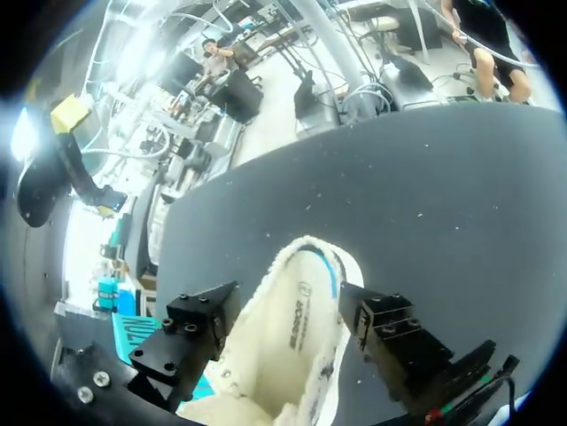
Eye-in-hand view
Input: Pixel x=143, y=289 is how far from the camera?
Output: Approximately 86 centimeters.
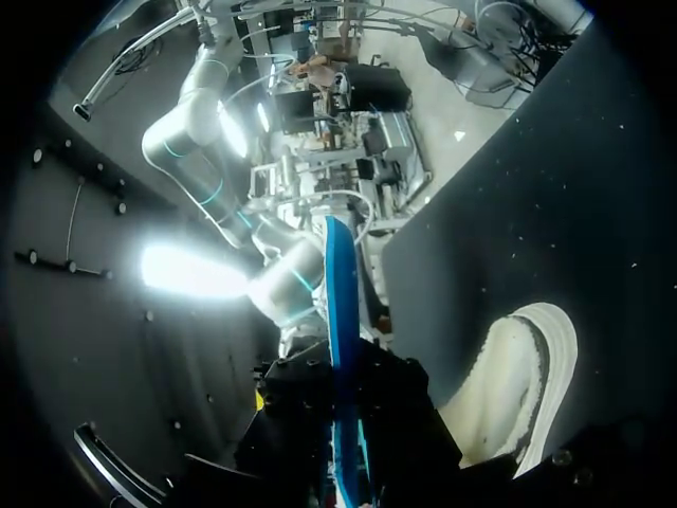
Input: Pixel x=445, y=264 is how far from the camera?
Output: Approximately 30 centimeters.
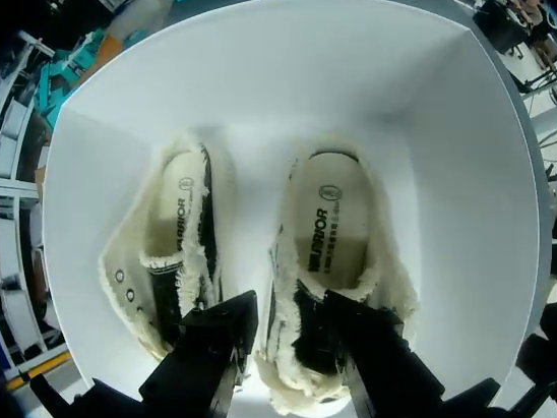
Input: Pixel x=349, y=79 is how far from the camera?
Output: Approximately 14 centimeters.
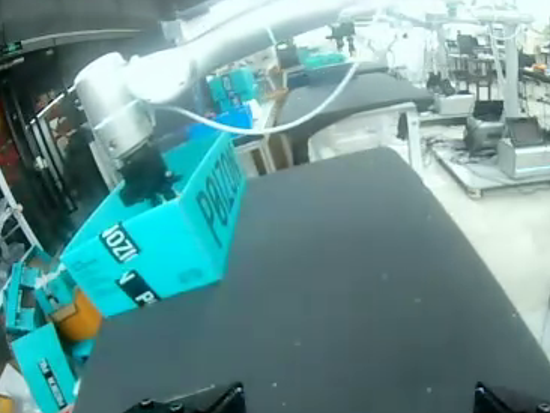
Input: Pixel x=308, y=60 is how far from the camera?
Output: Approximately 284 centimeters.
